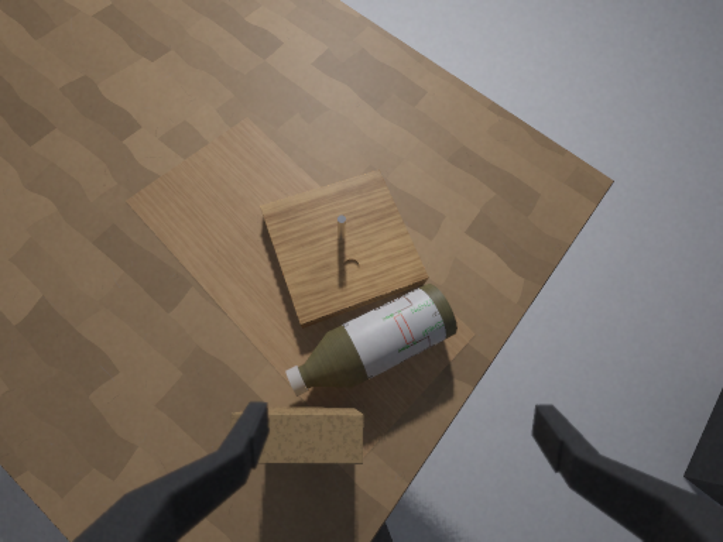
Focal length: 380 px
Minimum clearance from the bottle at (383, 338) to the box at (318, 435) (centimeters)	1.2
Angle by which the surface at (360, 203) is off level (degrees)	0
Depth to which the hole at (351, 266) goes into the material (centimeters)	0.4
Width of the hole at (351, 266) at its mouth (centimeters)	2.0
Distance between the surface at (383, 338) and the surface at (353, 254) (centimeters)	12.0
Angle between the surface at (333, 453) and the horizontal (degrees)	0
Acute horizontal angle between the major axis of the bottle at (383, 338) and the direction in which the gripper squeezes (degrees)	27
